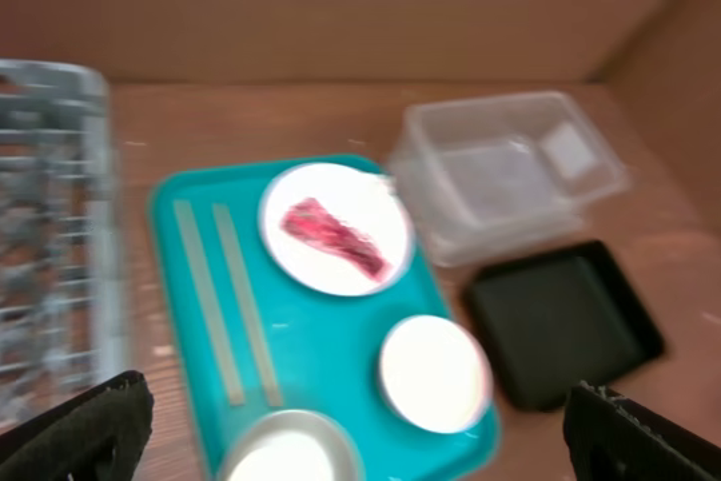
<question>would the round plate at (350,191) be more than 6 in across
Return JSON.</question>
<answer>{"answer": true}</answer>
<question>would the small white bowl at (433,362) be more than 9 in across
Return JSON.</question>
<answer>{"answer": false}</answer>
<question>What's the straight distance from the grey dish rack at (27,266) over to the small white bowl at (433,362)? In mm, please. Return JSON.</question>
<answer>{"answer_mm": 418}</answer>
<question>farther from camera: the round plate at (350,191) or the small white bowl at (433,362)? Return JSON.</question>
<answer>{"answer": "round plate"}</answer>
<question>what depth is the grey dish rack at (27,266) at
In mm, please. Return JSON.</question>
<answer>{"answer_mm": 404}</answer>
